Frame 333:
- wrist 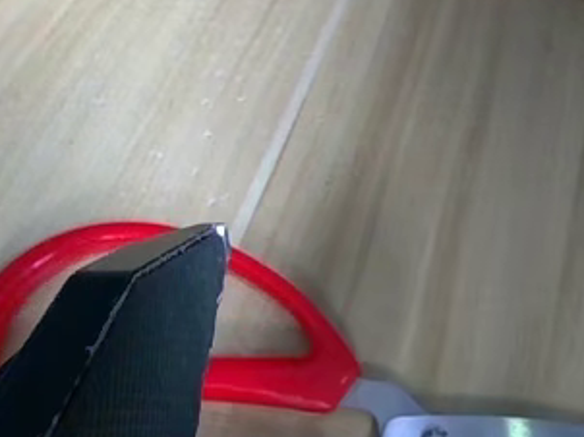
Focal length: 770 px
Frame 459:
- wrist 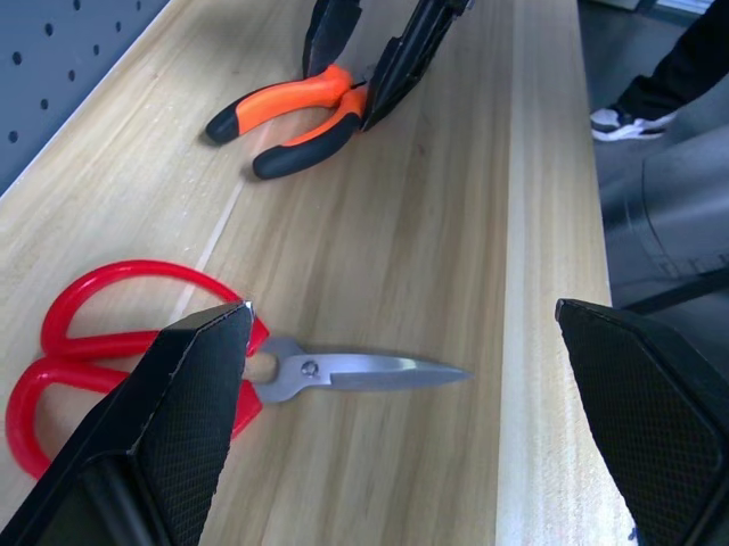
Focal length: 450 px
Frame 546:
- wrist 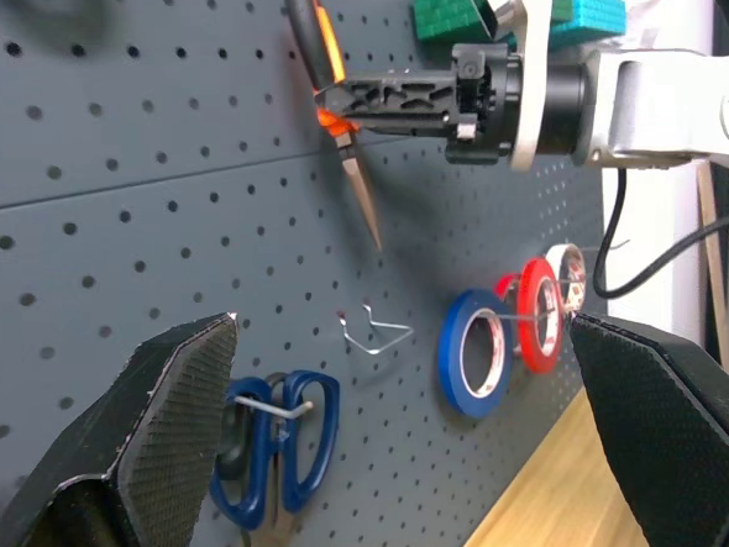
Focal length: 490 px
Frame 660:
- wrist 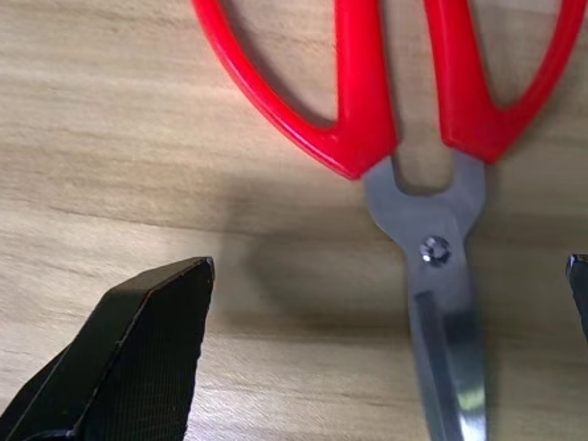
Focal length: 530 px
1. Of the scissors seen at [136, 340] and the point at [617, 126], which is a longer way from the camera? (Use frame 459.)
The point at [617, 126] is deeper.
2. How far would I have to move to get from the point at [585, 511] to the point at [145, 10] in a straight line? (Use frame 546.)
Just about 53.7 centimetres.
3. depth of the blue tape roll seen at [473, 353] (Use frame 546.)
That's 43.0 centimetres.
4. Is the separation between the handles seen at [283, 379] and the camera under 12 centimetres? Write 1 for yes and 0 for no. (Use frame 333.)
0
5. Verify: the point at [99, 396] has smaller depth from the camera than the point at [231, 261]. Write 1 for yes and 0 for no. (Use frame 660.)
1
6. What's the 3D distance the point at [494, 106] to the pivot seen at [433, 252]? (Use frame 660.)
Roughly 3.6 centimetres.
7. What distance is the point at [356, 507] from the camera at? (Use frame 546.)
36.1 centimetres, roughly.
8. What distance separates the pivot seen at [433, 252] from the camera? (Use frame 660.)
The depth is 11.1 centimetres.
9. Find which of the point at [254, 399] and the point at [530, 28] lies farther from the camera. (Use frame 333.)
I'd go with the point at [530, 28].
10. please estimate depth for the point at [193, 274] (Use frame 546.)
25.6 centimetres, roughly.
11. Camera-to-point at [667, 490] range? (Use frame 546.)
I'd say 7.1 centimetres.
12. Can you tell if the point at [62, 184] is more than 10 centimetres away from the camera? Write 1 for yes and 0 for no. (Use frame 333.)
1
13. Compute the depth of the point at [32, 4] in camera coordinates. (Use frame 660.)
Around 12.1 centimetres.
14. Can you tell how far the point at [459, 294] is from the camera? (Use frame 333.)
Roughly 18.3 centimetres.
